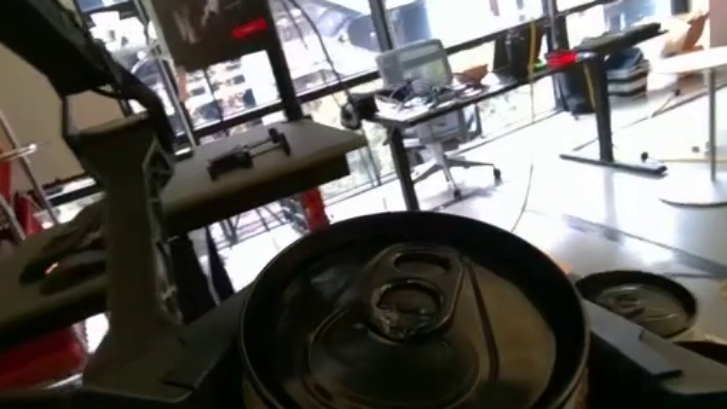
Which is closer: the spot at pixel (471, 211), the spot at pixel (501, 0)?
The spot at pixel (471, 211).
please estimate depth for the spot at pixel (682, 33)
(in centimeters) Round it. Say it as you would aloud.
Three hundred ninety centimetres.
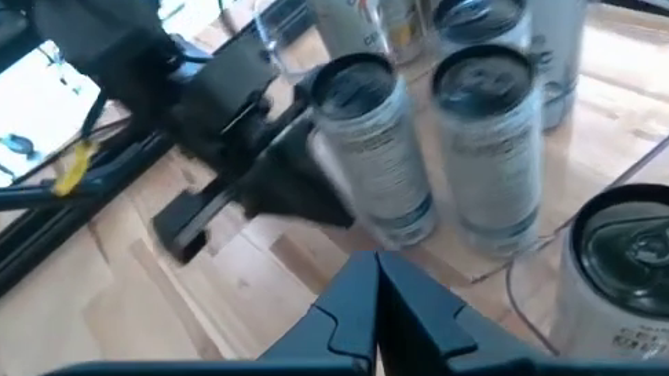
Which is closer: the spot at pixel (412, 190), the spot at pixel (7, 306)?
The spot at pixel (412, 190).
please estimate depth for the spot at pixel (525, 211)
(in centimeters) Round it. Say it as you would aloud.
Twenty-nine centimetres.
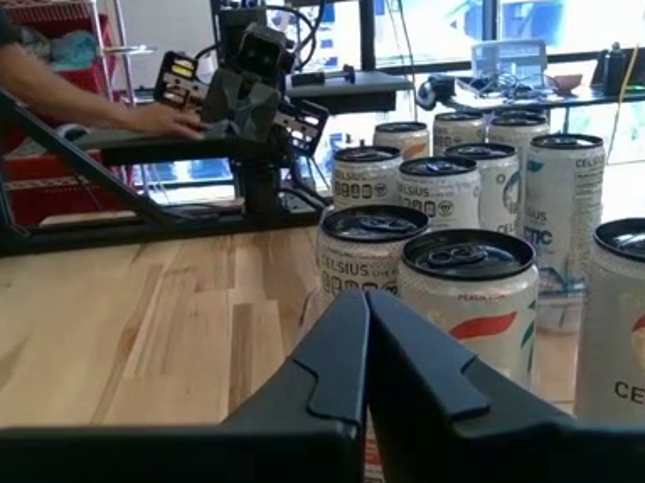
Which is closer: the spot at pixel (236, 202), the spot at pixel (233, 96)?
The spot at pixel (233, 96).
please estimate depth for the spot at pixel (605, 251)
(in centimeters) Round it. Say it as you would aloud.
Twenty-two centimetres.
